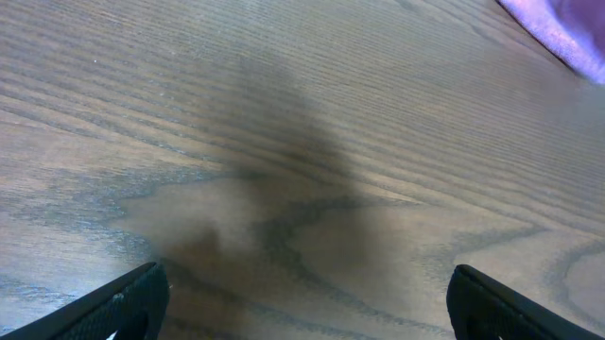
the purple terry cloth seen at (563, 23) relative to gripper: Right by 0.277m, up by 0.071m, forward by 0.291m.
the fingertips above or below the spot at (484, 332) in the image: Above.
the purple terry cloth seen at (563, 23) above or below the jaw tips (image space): Above.
